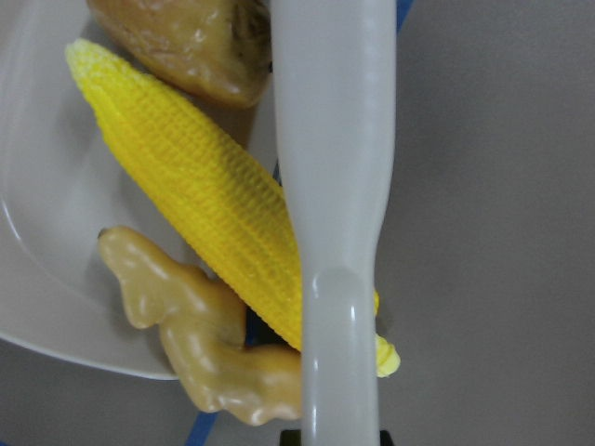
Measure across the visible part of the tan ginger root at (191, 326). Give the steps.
True span ~ 13.0 cm
Endpoints: (98, 238), (289, 418)
Span in pixels = sqrt((289 - 98)**2 + (418 - 238)**2) = 262 px
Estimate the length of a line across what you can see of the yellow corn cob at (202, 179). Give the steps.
True span ~ 4.6 cm
Endpoints: (164, 215), (239, 146)
Span in pixels = sqrt((239 - 164)**2 + (215 - 146)**2) = 102 px
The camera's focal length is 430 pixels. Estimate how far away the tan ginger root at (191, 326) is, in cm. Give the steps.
Depth = focal length * true span / span in pixels = 430 * 13.0 / 262 = 21.3 cm
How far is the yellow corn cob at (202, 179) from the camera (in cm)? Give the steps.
Depth = focal length * true span / span in pixels = 430 * 4.6 / 102 = 19.4 cm
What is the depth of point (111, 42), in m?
0.226
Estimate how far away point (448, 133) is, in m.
0.226
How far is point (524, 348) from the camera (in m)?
0.237
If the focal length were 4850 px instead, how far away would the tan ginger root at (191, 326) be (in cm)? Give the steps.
Depth = focal length * true span / span in pixels = 4850 * 13.0 / 262 = 240.6 cm
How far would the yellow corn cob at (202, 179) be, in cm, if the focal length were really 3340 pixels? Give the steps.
Depth = focal length * true span / span in pixels = 3340 * 4.6 / 102 = 150.6 cm
